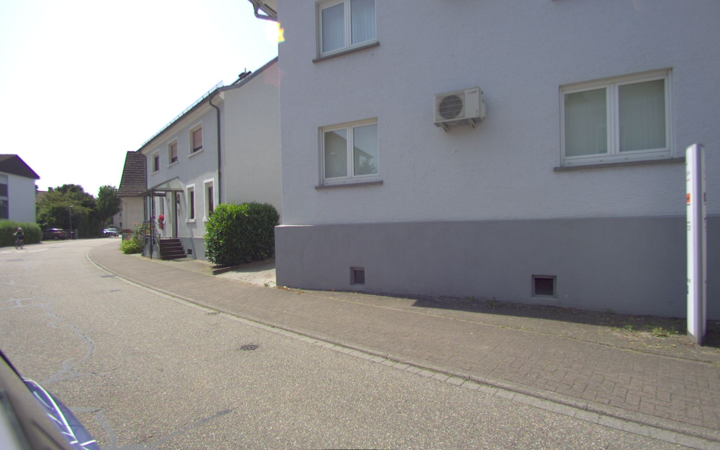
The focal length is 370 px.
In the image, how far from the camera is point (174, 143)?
1864 cm

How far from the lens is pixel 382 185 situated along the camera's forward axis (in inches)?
299

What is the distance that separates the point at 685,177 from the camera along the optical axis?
17.6ft

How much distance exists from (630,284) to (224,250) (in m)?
10.5

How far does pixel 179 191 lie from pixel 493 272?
49.9 feet

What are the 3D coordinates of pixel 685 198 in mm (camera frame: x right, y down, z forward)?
(4759, -356, 5381)

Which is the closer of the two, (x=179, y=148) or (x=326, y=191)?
(x=326, y=191)

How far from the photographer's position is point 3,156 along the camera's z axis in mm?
51284

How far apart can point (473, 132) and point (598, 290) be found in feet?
10.5

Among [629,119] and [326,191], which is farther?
[326,191]

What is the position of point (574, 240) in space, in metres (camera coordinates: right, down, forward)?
(3.50, 0.27, 5.96)

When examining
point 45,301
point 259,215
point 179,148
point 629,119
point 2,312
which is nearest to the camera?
point 629,119

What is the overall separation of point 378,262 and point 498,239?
91.7 inches

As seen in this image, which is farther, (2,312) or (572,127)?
(2,312)

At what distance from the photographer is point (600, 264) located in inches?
227

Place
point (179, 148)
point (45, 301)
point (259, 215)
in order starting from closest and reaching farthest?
point (45, 301)
point (259, 215)
point (179, 148)

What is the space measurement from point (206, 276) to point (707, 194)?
36.0ft

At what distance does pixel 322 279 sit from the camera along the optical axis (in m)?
8.15

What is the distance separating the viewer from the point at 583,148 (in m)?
6.36

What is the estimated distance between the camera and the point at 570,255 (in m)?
5.93

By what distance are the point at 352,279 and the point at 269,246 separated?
6.25 m

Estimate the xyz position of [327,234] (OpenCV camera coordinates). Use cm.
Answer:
(-58, 23, 808)

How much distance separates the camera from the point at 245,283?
9556 millimetres
